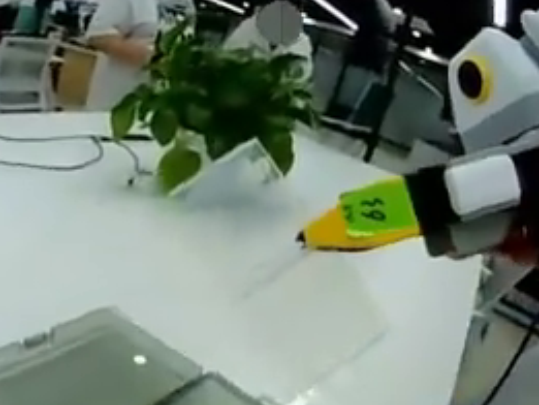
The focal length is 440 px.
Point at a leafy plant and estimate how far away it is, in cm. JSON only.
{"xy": [209, 94], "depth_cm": 66.1}
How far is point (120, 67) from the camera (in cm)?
143.1
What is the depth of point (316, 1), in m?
4.91
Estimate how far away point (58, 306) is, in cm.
41.1
